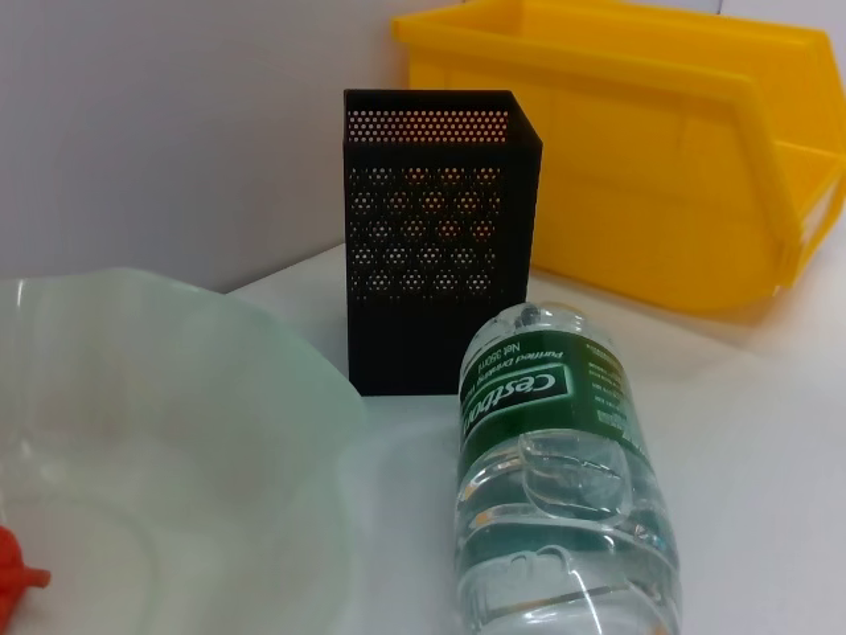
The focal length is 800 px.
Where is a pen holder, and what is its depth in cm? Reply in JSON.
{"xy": [435, 238], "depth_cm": 30.2}
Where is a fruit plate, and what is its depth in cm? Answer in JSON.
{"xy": [173, 435], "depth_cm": 29.6}
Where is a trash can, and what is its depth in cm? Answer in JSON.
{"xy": [636, 144], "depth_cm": 37.0}
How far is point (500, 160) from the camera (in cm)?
28.5
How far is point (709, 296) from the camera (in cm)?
38.7
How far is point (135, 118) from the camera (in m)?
0.338
